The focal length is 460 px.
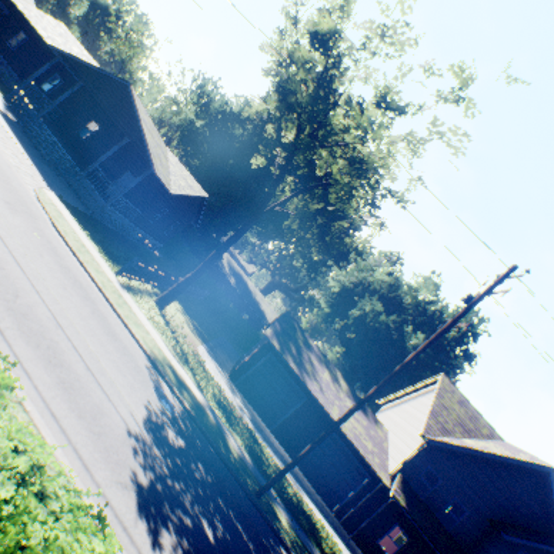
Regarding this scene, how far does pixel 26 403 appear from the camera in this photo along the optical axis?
24.9ft

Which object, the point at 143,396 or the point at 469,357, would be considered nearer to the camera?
the point at 143,396

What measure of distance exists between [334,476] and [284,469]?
14104mm

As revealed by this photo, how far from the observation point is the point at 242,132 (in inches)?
1952

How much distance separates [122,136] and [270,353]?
1815cm

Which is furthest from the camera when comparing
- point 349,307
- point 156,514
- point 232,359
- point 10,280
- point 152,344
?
point 349,307

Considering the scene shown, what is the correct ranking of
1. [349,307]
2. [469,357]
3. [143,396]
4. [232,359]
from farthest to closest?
[469,357], [349,307], [232,359], [143,396]

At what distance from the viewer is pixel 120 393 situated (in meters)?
11.9

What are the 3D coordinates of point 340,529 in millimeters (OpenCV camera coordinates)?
(3214, 13472, 28130)

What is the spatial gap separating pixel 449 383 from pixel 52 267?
2933 centimetres

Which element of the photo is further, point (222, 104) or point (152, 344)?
point (222, 104)

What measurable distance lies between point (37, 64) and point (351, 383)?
2312 inches

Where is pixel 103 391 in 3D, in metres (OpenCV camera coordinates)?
(-4.17, 2.69, 11.00)

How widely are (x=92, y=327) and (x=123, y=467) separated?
485 centimetres

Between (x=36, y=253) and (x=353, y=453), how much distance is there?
2295 cm

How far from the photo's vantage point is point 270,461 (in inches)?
911

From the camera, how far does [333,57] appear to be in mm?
22113

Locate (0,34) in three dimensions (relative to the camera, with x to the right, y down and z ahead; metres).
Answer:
(-21.62, -18.84, 31.08)

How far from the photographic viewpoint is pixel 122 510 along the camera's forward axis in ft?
28.0

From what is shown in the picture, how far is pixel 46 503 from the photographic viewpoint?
396cm

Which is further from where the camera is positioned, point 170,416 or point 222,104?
point 222,104

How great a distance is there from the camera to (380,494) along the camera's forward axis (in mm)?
29543

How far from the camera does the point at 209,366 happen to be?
26.2 meters
